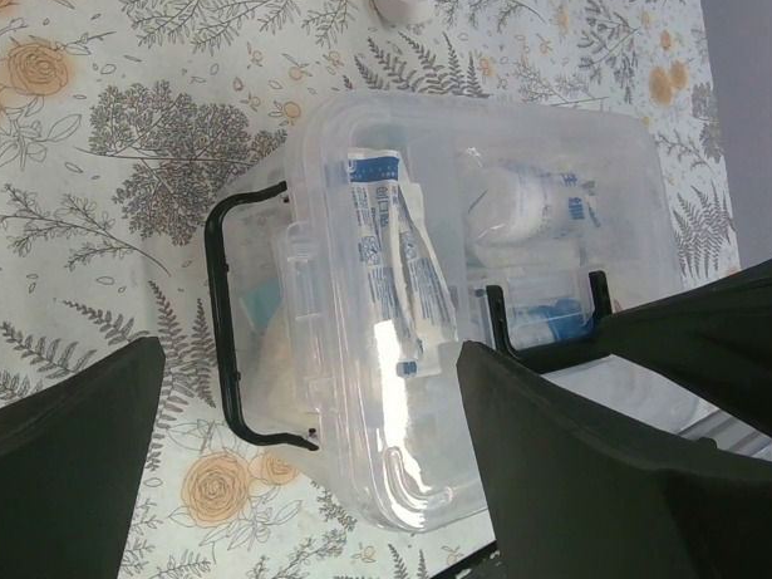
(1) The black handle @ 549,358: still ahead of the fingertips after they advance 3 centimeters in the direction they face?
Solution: yes
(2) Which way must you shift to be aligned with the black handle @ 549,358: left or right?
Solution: right
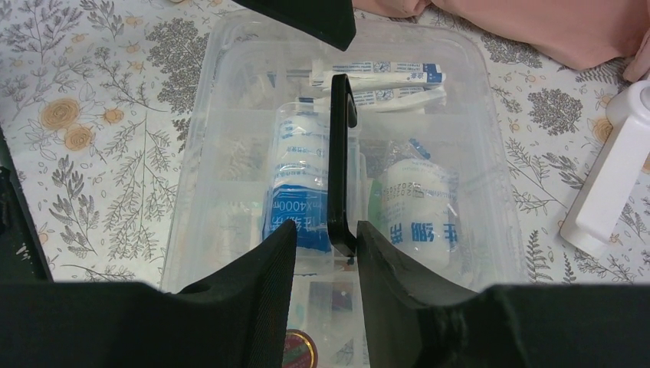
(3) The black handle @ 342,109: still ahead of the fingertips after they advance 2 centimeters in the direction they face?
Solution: yes
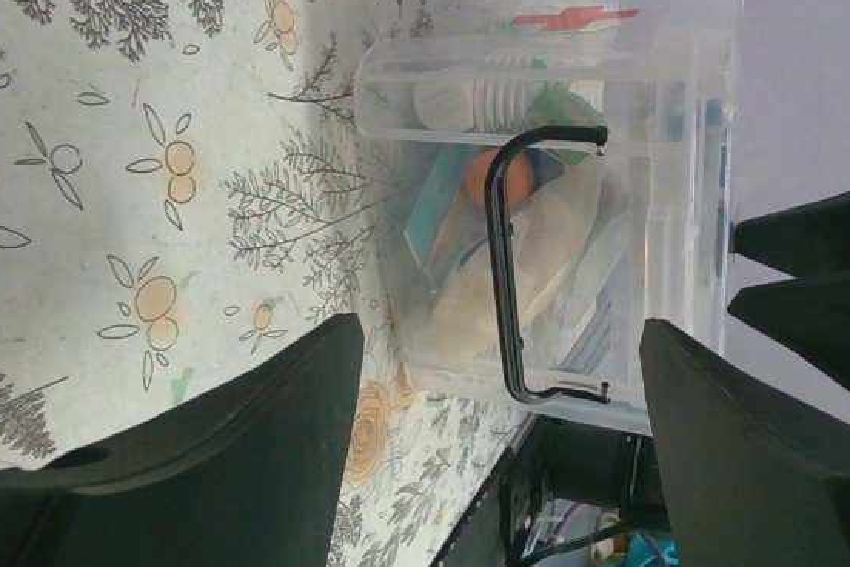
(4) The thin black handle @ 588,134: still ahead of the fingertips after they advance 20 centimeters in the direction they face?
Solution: no
